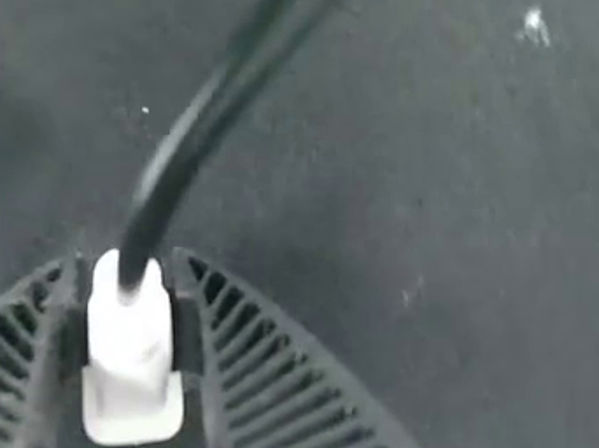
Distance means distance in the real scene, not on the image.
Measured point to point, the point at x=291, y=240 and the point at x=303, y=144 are 18 millimetres apart.
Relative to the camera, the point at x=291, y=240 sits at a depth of 145 millimetres.
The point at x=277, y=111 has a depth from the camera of 143 millimetres.
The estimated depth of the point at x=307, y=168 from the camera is 145 millimetres.
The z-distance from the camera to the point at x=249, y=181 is 142 millimetres.
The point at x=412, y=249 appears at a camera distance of 150 millimetres.
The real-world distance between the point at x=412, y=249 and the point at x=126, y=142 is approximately 57 millimetres.
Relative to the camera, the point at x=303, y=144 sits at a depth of 145 millimetres.
